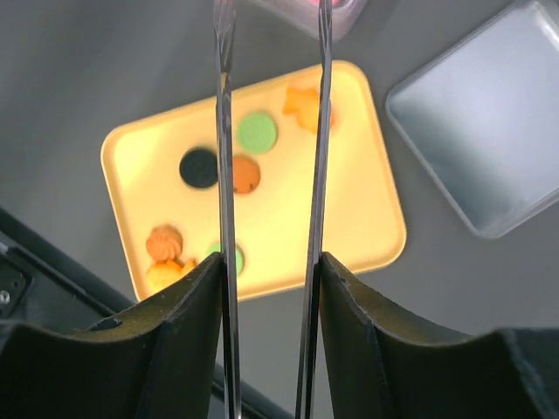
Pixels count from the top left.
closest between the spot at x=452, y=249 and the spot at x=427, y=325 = spot at x=427, y=325
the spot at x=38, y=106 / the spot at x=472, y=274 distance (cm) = 53.5
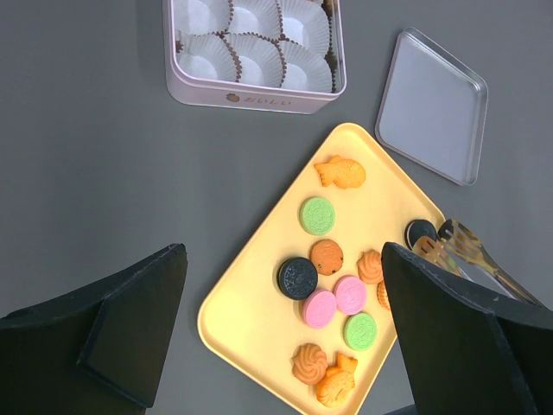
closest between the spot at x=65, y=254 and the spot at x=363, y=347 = spot at x=65, y=254
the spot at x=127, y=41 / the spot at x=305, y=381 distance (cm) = 39.1
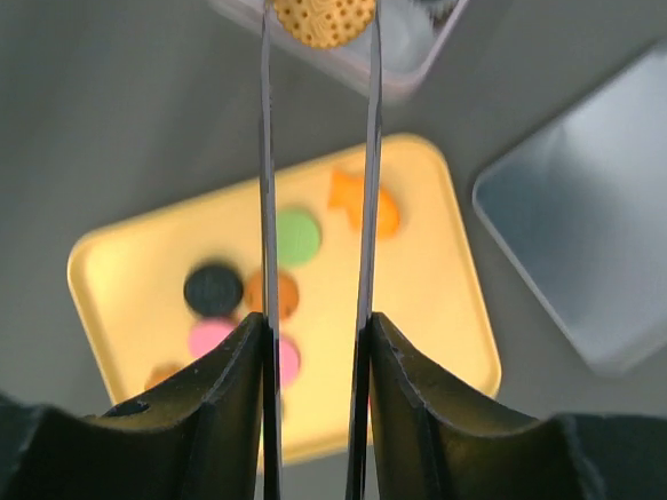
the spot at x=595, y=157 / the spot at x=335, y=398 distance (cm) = 27.4
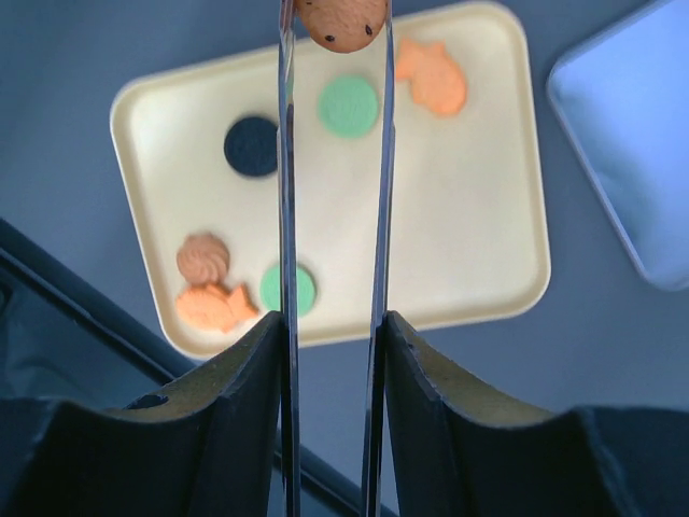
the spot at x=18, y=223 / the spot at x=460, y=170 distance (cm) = 36.7
